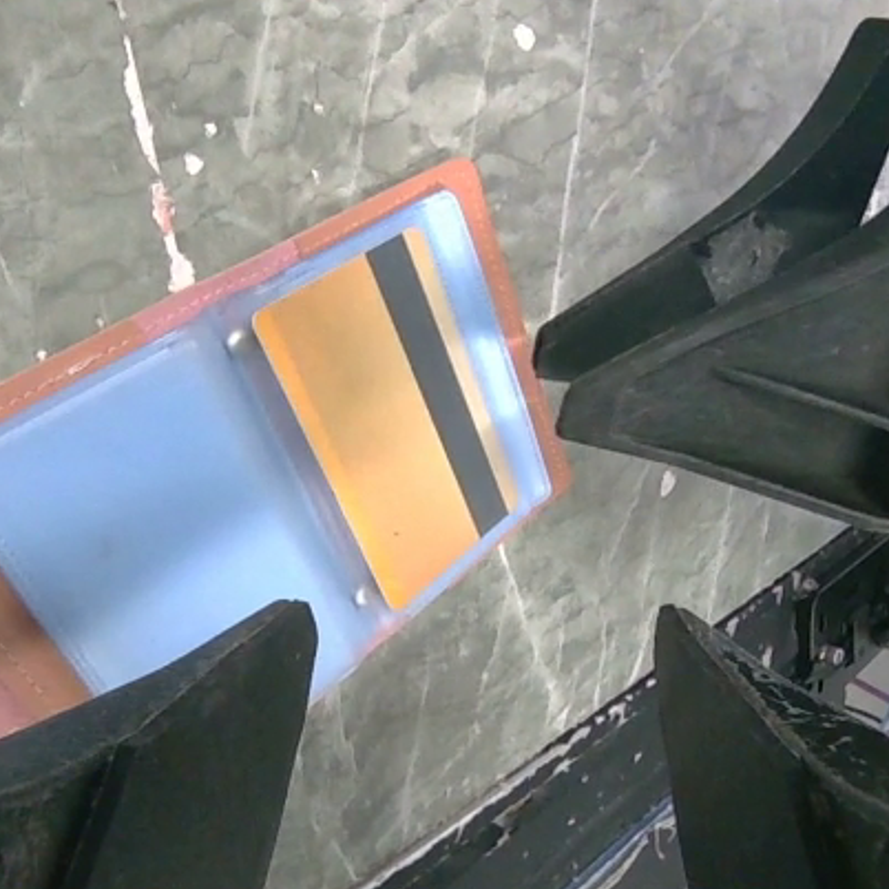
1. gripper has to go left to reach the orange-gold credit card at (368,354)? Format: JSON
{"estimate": true}
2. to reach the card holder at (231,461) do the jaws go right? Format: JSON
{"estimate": false}
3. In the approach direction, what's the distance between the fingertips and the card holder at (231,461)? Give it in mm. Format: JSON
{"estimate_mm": 51}
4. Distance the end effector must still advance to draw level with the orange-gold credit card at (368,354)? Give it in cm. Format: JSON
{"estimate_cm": 8.5}
